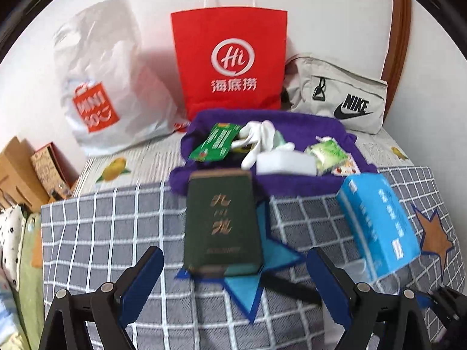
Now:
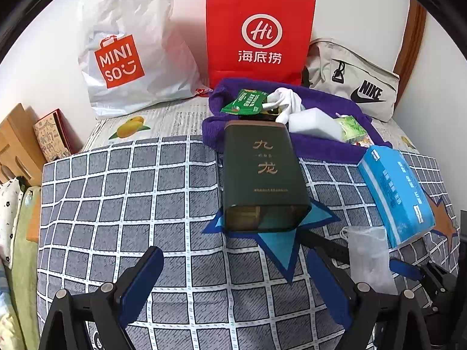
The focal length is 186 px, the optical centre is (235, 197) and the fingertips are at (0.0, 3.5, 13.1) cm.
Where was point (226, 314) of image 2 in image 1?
[194, 348]
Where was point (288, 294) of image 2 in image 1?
[250, 333]
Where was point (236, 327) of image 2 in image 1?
out of view
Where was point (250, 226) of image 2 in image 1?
[216, 273]
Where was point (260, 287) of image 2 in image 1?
[224, 327]
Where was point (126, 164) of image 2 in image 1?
[109, 212]
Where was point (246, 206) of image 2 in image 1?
[202, 265]
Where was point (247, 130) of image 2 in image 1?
[207, 183]
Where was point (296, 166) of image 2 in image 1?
[254, 218]
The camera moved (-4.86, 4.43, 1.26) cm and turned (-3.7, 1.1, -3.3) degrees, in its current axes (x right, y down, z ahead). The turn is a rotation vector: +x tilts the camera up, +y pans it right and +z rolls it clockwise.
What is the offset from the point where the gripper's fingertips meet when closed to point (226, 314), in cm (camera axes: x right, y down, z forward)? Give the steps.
Match in image 1: (194, 348)
Lens distortion: too large to triangulate
Depth ~ 14.7 cm
Right of the camera ~ -0.8 cm
Down from the camera ~ 10.9 cm
Offset = (right, down, depth) - fingertips = (-0.8, 10.9, 14.7) - (0.0, 3.5, 13.1) = (-0.8, 7.4, 1.6) cm
Is that point where the fingertips would close? no
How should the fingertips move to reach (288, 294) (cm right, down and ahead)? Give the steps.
Match in image 1: (250, 333)
Lens distortion: too large to triangulate
Depth ~ 16.3 cm
Right of the camera ~ 5.4 cm
Down from the camera ~ 9.8 cm
Offset = (right, down, depth) - fingertips = (5.4, 9.8, 16.3) - (0.0, 3.5, 13.1) = (5.4, 6.3, 3.2) cm
Is that point where the fingertips would close? no
